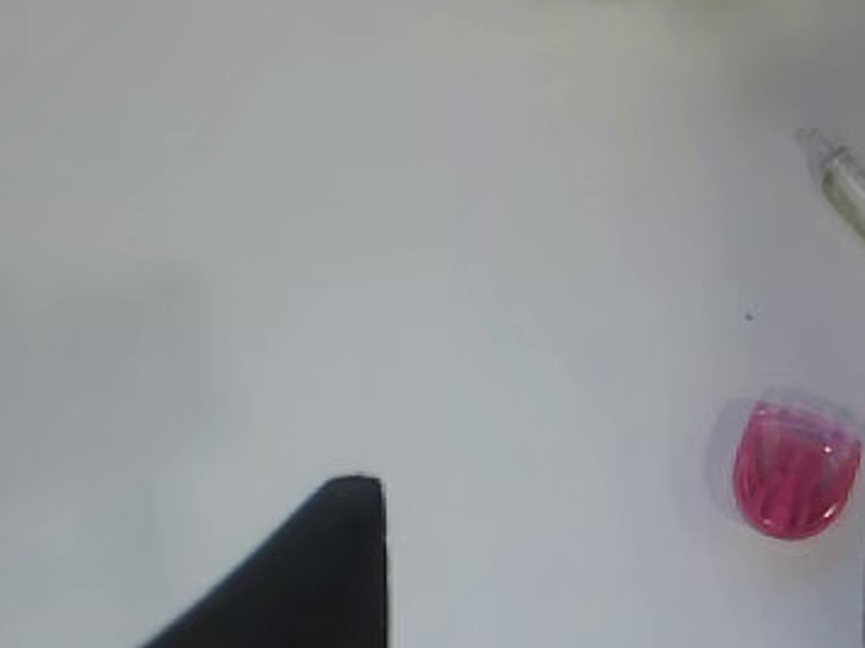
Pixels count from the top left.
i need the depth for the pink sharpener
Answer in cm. 38.4 cm
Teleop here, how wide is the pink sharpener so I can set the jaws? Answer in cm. 3.7 cm
